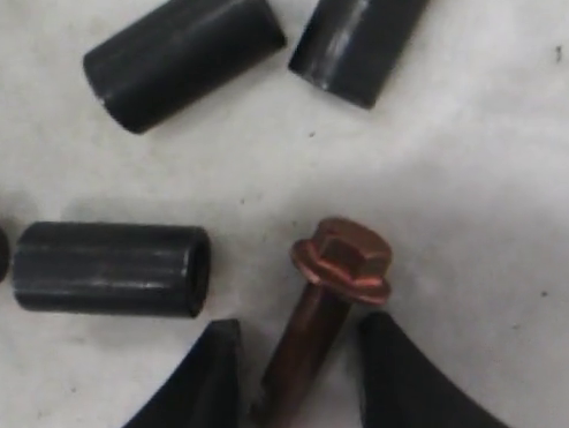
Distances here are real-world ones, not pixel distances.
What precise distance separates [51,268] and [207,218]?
30 mm

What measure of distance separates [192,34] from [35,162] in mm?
44

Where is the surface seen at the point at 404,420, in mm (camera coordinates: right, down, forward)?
(17, 28, 80)

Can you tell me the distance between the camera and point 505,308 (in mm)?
117

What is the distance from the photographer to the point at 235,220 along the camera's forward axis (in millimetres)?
116

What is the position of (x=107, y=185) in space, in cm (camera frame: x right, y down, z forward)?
(-3.6, -0.6, 11.6)

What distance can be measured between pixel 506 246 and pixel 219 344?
0.06 meters

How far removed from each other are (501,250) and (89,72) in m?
0.09

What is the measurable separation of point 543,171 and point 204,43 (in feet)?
0.23

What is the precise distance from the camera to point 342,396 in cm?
12.4

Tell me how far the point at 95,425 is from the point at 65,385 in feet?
0.04

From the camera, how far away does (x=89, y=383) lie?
0.416 feet

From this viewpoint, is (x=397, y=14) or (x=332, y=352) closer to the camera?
(x=397, y=14)

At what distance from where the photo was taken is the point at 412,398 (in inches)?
3.30

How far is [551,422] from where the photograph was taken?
0.12 m

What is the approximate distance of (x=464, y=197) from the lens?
11.2 cm

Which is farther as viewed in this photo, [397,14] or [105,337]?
[105,337]

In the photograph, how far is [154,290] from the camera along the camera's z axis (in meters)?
0.10

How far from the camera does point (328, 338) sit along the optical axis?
0.366ft

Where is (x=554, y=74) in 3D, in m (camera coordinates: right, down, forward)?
(0.051, -0.026, 0.105)
